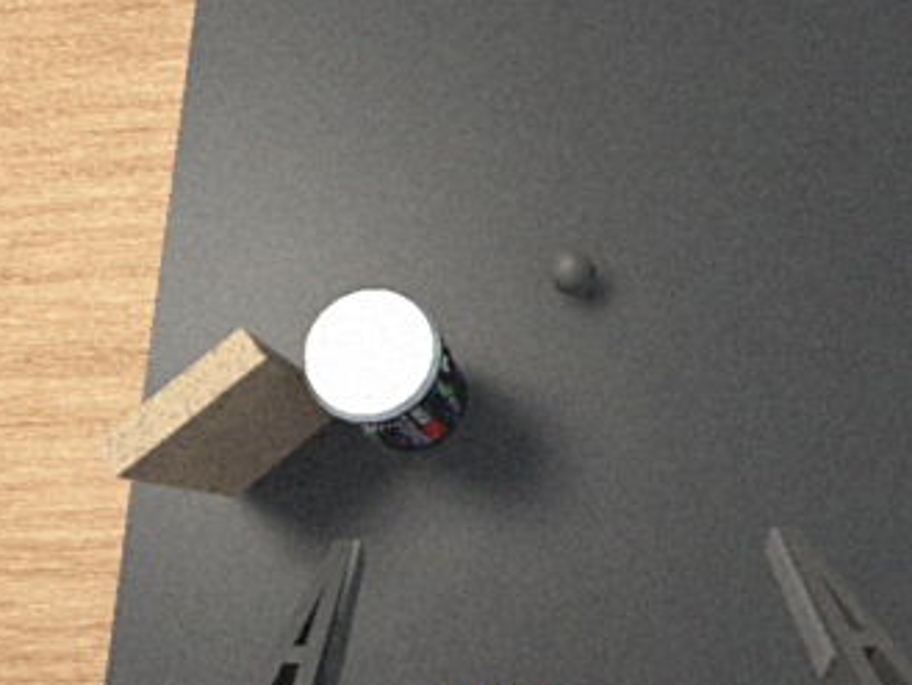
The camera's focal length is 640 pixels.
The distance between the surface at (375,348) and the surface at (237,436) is 10.5 centimetres.
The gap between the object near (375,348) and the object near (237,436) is 1.3 centimetres.
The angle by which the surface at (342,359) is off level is 0 degrees.
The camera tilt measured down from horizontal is 69 degrees.
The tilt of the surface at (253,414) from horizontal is 90 degrees.
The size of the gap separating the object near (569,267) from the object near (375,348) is 8.5 centimetres.
